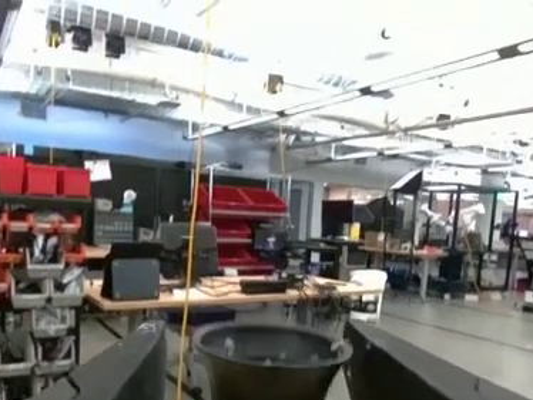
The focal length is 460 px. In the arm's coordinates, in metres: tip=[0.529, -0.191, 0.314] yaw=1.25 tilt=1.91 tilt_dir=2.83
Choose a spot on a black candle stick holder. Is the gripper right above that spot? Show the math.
Black candle stick holder: at (268, 387)
Spot straight below the gripper: (250, 393)
Offset right in the picture ≈ 0.004 m
Offset up in the picture ≈ -0.002 m
Picture right, in the arm's axes = (cos(yaw), sin(yaw)) = (cos(1.25), sin(1.25)) = (0.315, 0.949)
Picture up, in the arm's axes = (-sin(yaw), cos(yaw)) = (-0.949, 0.315)
Move = offset right * picture right + offset up * picture up = 0.004 * (0.315, 0.949) + (-0.002) * (-0.949, 0.315) = (0.003, 0.003) m
New position = tip + move = (0.529, -0.191) + (0.003, 0.003) = (0.532, -0.188) m
Length of the move = sqrt(0.003^2 + 0.003^2) = 0.004 m
Lined up (within 0.02 m)? 0.004 < 0.02, so yes
